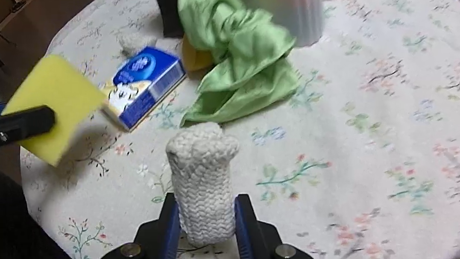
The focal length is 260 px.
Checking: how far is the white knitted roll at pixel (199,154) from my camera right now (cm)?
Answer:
It's about 9.7 cm away.
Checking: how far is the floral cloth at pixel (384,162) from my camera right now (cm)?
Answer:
It's about 14.4 cm away.
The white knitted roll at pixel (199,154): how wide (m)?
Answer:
0.024 m or so.
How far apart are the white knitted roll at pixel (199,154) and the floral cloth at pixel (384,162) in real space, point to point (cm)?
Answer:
Roughly 13.0 cm.
